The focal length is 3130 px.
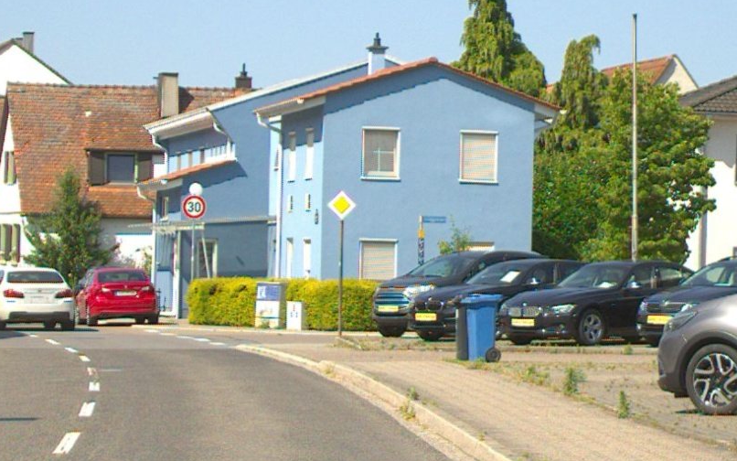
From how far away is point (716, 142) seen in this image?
64652 millimetres

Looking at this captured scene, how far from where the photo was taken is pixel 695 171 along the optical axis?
65.0 meters

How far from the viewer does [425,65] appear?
3085 inches

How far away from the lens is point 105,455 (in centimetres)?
2351

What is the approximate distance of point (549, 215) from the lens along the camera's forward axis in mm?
79126

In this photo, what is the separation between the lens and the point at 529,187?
7906 centimetres

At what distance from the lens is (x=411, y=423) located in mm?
28197

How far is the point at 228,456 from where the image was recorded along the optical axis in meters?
23.6

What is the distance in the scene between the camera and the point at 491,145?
259 ft
